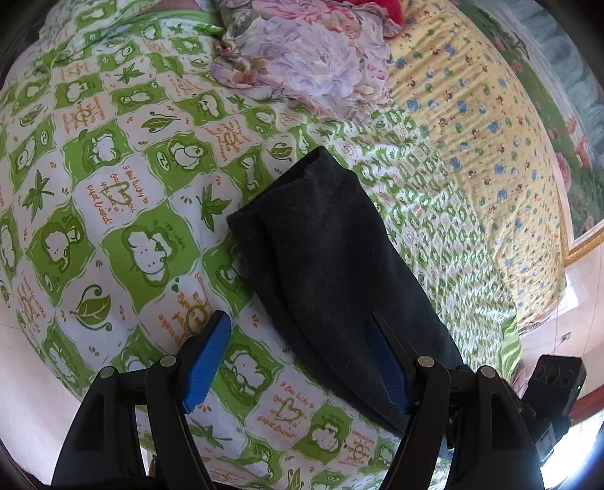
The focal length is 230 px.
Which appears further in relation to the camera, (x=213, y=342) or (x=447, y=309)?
(x=447, y=309)

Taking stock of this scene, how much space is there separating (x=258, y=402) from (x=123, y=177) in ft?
0.483

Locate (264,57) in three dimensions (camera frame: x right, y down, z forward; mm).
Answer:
(-38, -231, 197)

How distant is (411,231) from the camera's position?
326 mm

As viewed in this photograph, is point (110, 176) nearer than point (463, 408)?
No

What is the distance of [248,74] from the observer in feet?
0.648

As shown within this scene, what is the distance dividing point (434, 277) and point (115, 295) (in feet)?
1.302

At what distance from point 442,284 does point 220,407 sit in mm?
386

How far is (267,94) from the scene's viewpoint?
0.202 metres

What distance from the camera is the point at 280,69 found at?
20.8 cm

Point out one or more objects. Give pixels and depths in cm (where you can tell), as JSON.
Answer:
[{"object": "yellow printed sheet", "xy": [490, 124]}, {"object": "green-and-white checked bedspread", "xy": [125, 210], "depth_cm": 9.5}, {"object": "dark pants", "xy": [324, 256], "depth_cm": 13.4}]

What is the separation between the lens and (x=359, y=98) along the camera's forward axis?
373 millimetres

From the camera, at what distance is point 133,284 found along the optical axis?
0.088 meters

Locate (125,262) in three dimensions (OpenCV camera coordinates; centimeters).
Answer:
(-8.1, 0.4, 8.8)

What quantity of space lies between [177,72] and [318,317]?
24.4cm

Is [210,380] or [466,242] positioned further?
[466,242]

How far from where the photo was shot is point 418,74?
1.259ft

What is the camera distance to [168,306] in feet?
0.315
